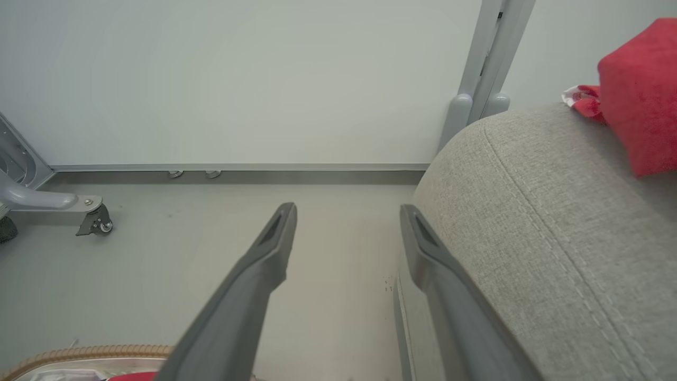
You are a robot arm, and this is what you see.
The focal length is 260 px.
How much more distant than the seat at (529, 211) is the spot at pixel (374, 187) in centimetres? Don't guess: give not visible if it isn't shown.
52.1

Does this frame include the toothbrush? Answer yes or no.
No

